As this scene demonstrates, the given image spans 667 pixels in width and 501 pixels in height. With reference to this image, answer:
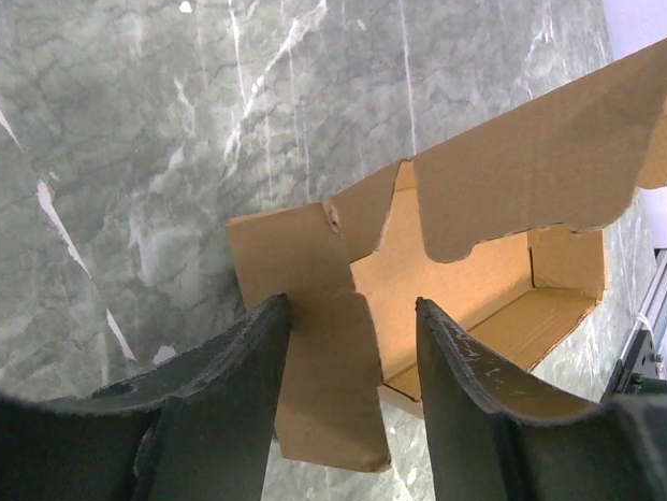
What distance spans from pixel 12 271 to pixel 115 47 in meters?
0.07

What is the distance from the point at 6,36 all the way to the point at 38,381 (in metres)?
0.10

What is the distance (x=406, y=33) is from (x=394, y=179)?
15.0 centimetres

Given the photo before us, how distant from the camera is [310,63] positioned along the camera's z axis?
20.6 cm

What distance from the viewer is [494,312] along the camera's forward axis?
0.931 feet

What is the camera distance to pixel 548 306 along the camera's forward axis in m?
0.28

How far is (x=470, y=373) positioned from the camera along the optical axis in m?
0.08

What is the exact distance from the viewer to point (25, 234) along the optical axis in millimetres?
133

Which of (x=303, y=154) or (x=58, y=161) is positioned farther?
(x=303, y=154)

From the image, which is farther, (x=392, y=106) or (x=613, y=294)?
(x=613, y=294)

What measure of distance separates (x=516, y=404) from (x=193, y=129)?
0.468ft

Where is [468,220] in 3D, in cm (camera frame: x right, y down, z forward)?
(3.8, -0.8, 12.6)

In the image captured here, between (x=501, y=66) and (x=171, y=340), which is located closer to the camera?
(x=171, y=340)

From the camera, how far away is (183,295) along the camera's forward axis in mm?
161

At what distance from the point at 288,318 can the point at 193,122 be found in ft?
0.26

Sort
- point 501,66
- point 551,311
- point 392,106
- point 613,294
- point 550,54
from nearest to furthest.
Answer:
point 392,106
point 551,311
point 501,66
point 550,54
point 613,294

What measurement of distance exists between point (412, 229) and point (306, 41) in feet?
0.33

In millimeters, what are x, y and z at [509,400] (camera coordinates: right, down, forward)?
(27, 23, 69)

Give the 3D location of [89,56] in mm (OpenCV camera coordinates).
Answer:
(-74, -59, 147)

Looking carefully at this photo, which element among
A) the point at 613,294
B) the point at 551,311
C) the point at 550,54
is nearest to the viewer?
the point at 551,311

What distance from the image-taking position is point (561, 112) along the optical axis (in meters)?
0.11

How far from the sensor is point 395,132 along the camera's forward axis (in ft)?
0.79

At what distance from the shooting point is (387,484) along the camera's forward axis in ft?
0.71
